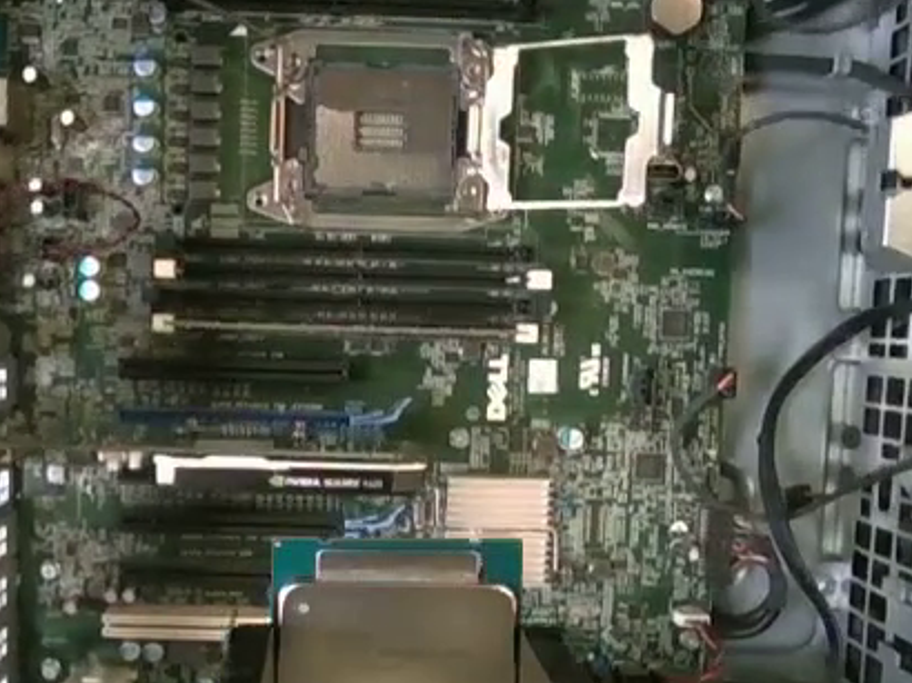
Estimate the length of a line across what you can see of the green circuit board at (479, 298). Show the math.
Real span ≈ 28.1 cm
Edges: (35, 287), (729, 305)
Span in the image = √((729 − 35)² + (305 − 287)²) = 694 px
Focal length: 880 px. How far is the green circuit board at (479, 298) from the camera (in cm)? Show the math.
Depth = focal length × real span / span in the image = 880 × 28.1 / 694 = 35.6 cm
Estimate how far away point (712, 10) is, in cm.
34.8
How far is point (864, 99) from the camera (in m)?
0.366
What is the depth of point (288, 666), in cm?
15.9
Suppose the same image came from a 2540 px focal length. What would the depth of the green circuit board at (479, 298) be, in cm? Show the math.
Depth = focal length × real span / span in the image = 2540 × 28.1 / 694 = 102.8 cm
